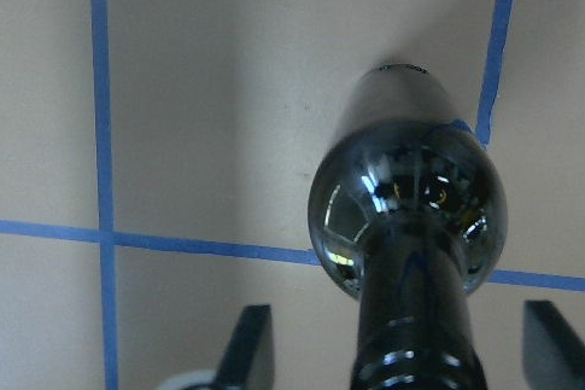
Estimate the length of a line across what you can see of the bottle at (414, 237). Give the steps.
Actual size ≈ 6.8 cm
Opposite edges: (310, 237), (504, 237)
Apparent size = 504 - 310 = 194 px
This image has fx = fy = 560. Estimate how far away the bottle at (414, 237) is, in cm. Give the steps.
Depth = focal length * actual size / apparent size = 560 * 6.8 / 194 = 19.6 cm
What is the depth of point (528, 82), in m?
0.339
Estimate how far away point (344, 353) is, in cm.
39.6
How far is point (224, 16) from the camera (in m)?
0.338
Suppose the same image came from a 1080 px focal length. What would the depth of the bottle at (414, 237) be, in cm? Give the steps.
Depth = focal length * actual size / apparent size = 1080 * 6.8 / 194 = 37.9 cm
